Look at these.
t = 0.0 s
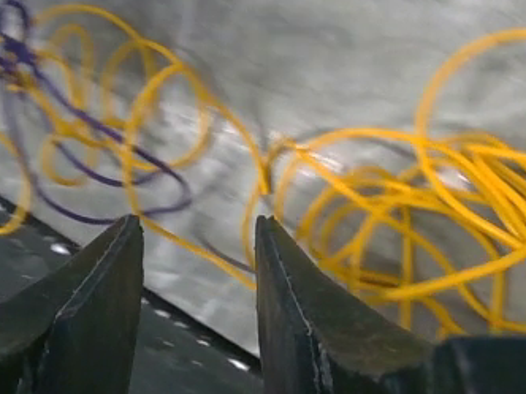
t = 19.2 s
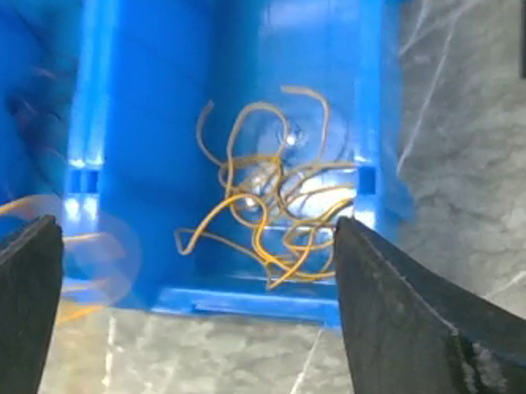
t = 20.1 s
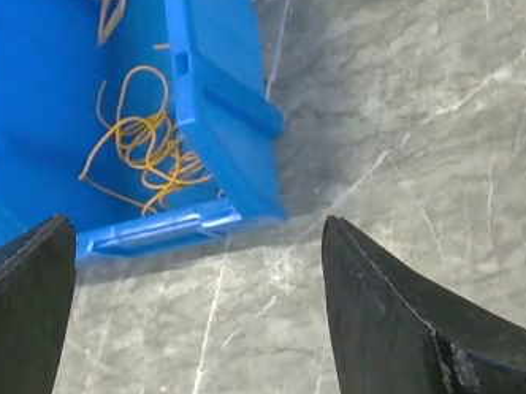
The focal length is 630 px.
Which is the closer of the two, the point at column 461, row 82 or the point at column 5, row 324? The point at column 5, row 324.
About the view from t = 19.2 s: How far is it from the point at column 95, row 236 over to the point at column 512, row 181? Roughly 22.5cm.
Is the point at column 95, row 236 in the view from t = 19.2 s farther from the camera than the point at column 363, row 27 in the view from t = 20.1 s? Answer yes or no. No.
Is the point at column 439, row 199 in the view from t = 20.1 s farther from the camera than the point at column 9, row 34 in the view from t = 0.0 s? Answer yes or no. Yes.
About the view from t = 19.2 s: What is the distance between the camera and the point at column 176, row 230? Roughly 37.8cm.
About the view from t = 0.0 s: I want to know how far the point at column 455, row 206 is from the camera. Roughly 15.6cm.
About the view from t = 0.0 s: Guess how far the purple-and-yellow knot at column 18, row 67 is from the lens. Roughly 22.6cm.
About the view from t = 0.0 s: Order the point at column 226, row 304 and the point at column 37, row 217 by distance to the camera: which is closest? The point at column 226, row 304.
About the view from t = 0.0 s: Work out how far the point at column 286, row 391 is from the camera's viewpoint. Roughly 8.5cm.
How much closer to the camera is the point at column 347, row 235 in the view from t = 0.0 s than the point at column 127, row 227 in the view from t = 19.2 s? 15.6cm.
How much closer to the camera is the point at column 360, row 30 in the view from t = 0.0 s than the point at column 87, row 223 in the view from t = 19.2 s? 14.3cm.
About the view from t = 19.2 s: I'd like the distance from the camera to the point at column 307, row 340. Roughly 37.8cm.
